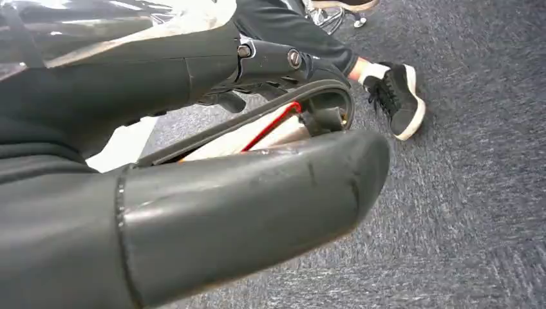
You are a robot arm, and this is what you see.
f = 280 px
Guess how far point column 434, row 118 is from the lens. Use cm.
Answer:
Somewhere near 69.7 cm.
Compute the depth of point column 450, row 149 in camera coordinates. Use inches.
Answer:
About 25.2 in from the camera.
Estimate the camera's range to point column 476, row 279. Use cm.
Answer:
Approximately 49.4 cm.
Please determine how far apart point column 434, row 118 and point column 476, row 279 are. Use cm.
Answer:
It comes to 38.1 cm.
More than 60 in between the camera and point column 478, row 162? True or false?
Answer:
false
